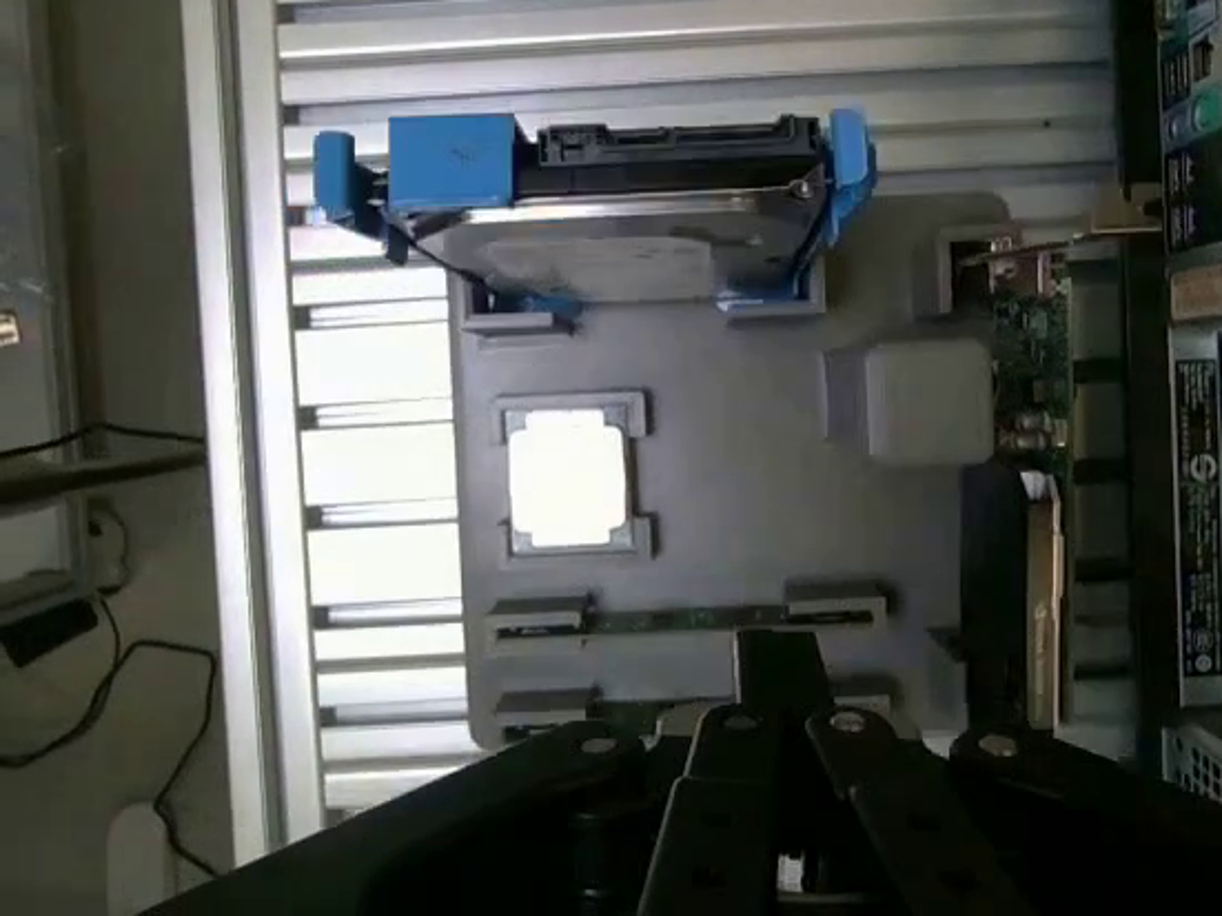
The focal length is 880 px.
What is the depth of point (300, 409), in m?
0.346
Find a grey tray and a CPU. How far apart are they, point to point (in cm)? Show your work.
Grey tray: at (888, 584), depth ~ 33.4 cm
CPU: at (573, 473), depth ~ 32.2 cm
Offset in the image plane ~ 12.6 cm
Depth offset = 33.4 - 32.2 = 1.2 cm
Total distance = sqrt(offset in the image plane**2 + depth offset**2) = sqrt(12.6**2 + 1.2**2) = 12.7 cm
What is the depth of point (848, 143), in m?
0.176
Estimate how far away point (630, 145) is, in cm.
18.6
